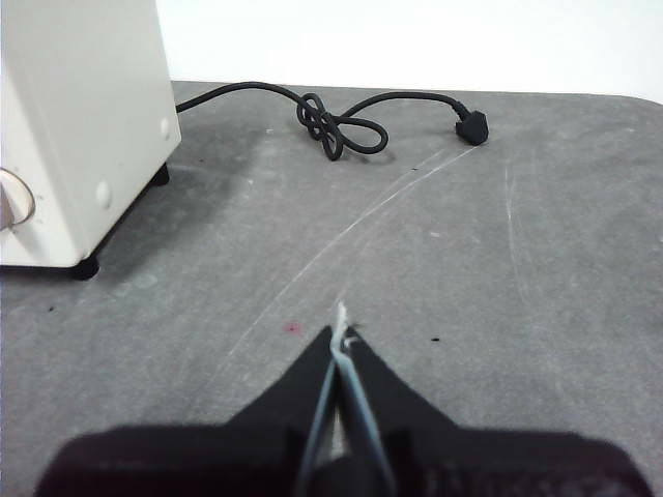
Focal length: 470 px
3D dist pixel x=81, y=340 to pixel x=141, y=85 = 19.4cm
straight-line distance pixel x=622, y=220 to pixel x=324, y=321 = 28.4cm
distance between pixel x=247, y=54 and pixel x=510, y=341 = 60.0cm
